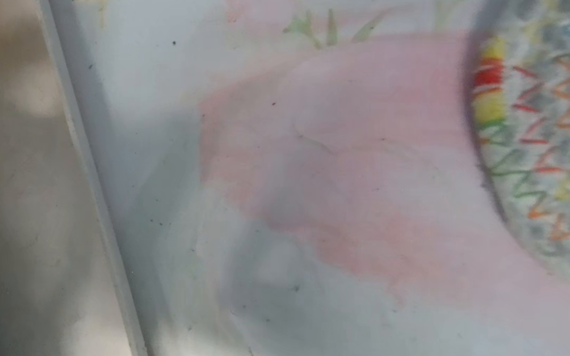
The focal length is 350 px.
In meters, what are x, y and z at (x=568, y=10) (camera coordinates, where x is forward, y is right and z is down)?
(0.117, 0.070, -0.039)

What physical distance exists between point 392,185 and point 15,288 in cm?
15.3

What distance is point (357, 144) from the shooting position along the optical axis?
125 millimetres

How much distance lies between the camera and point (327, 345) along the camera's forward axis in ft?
0.382

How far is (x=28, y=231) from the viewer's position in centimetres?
13.0

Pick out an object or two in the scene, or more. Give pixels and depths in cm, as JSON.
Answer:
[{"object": "tray", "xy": [92, 191], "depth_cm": 12.6}]

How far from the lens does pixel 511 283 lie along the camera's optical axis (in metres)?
0.114

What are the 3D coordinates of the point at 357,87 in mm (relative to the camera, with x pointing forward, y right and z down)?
(127, 22, -26)

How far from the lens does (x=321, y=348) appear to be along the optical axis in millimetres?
116

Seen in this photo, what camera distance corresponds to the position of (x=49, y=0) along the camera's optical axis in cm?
14.1

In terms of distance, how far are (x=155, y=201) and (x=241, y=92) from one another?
0.162ft

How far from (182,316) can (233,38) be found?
9.7 centimetres

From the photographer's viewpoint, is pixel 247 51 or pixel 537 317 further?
pixel 247 51

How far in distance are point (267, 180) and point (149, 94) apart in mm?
56

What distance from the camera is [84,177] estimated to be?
0.128 meters

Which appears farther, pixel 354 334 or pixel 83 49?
pixel 83 49

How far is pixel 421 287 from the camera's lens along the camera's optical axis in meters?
0.117

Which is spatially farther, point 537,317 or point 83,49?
point 83,49
